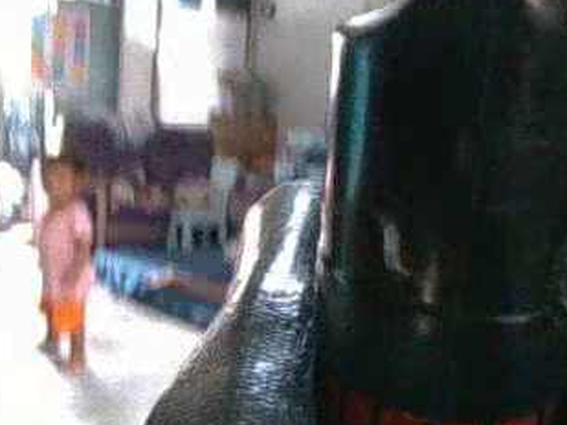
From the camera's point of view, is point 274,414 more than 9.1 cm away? No.
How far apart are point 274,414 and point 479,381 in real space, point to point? 1.6 cm.
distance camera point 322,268 6.3 cm.
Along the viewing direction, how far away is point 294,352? 6.3 cm.
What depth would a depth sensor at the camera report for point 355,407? 6.1 cm.
